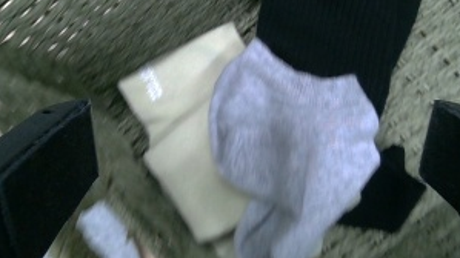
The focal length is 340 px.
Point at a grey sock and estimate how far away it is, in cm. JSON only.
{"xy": [294, 119], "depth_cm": 14.8}
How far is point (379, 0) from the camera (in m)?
0.178
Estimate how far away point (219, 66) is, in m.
0.194
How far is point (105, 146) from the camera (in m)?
0.173
